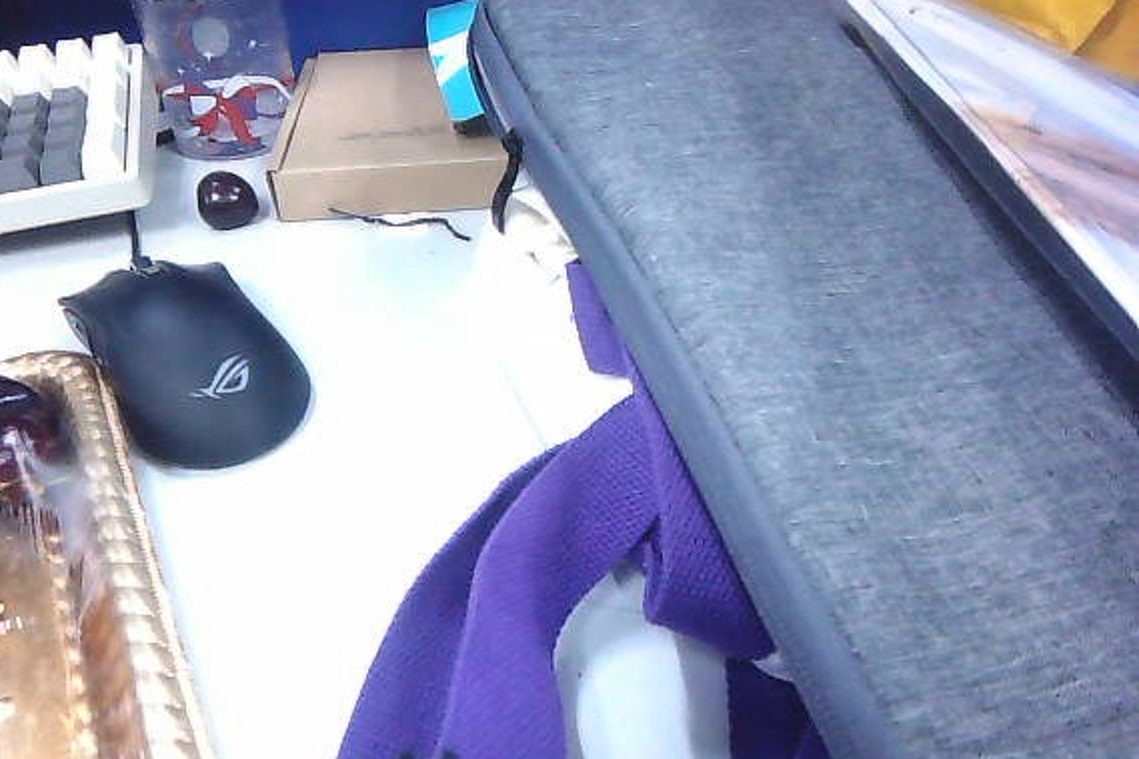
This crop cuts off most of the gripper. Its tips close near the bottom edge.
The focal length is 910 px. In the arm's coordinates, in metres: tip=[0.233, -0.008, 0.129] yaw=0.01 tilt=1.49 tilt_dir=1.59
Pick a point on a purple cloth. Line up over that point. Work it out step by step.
Purple cloth: pixel (501, 633)
Spot straight below the gripper: below the picture
Error right in the picture: about 0.001 m
Error up in the picture: about 0.076 m
Picture right, in the arm's axes = (cos(yaw), sin(yaw)) = (cos(0.01), sin(0.01)) = (1.000, 0.010)
Picture up, in the arm's axes = (-sin(yaw), cos(yaw)) = (-0.010, 1.000)
Move = error right * picture right + error up * picture up = 0.001 * (1.000, 0.010) + 0.076 * (-0.010, 1.000) = (0.000, 0.076) m
Target = tip + move = (0.233, -0.008) + (0.000, 0.076) = (0.233, 0.068) m
Distance to move = sqrt(0.000^2 + 0.076^2) = 0.076 m
Lined up before the move (within 0.02 m)? 0.076 >= 0.02, so no
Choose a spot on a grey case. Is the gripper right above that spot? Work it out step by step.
Grey case: pixel (821, 311)
Spot straight below the gripper: below the picture
Error right in the picture: about 0.079 m
Error up in the picture: about 0.135 m
Picture right, in the arm's axes = (cos(yaw), sin(yaw)) = (cos(0.01), sin(0.01)) = (1.000, 0.010)
Picture up, in the arm's axes = (-sin(yaw), cos(yaw)) = (-0.010, 1.000)
Move = error right * picture right + error up * picture up = 0.079 * (1.000, 0.010) + 0.135 * (-0.010, 1.000) = (0.078, 0.136) m
Target = tip + move = (0.233, -0.008) + (0.078, 0.136) = (0.311, 0.128) m
Distance to move = sqrt(0.078^2 + 0.136^2) = 0.157 m
Lined up (within 0.02 m)? 0.157 >= 0.02, so no
